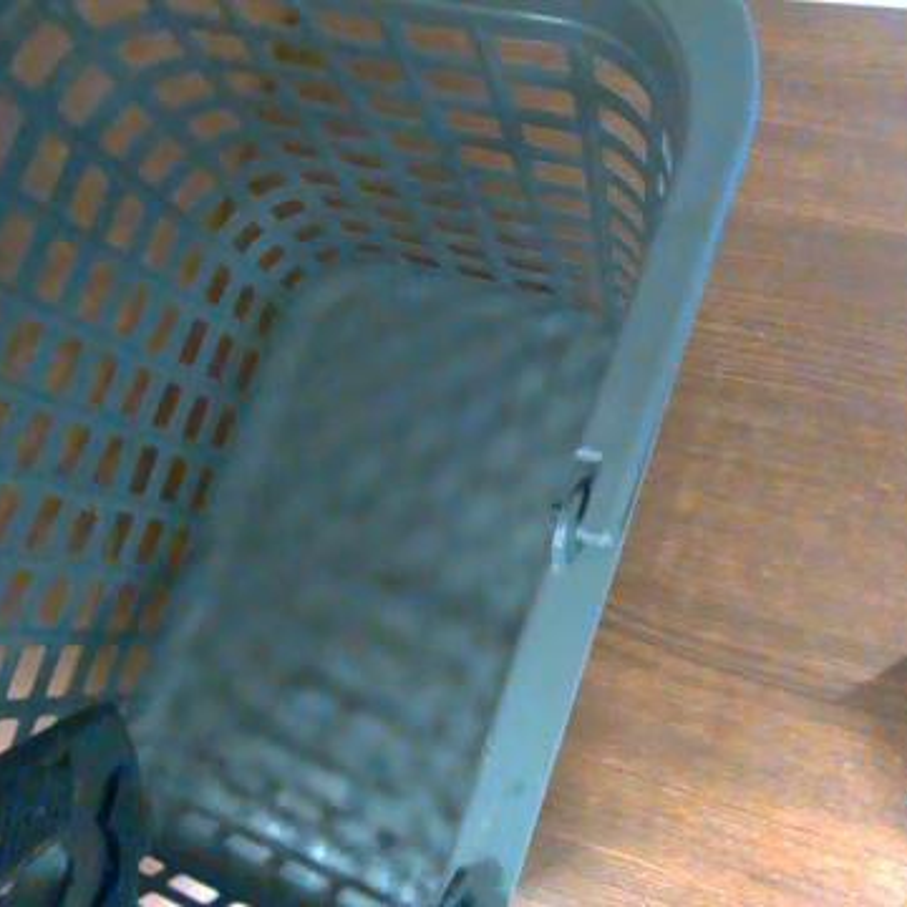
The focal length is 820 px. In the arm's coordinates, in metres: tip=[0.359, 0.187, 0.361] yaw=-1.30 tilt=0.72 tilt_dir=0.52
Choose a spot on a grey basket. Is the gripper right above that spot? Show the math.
Grey basket: pixel (225, 268)
Spot straight below the gripper: (683, 674)
Gap right in the image: about -0.241 m
Gap up in the image: about 0.219 m
Image right, in the arm's axes = (cos(yaw), sin(yaw)) = (cos(-1.30), sin(-1.30)) = (0.267, -0.964)
Image up, in the arm's axes = (-sin(yaw), cos(yaw)) = (0.964, 0.267)
Move = gap right * image right + gap up * image up = -0.241 * (0.267, -0.964) + 0.219 * (0.964, 0.267) = (0.147, 0.291) m
Goal = tip + move = (0.359, 0.187) + (0.147, 0.291) = (0.506, 0.478) m
Distance to move = sqrt(0.147^2 + 0.291^2) = 0.326 m
Lined up (within 0.02 m)? 0.326 >= 0.02, so no
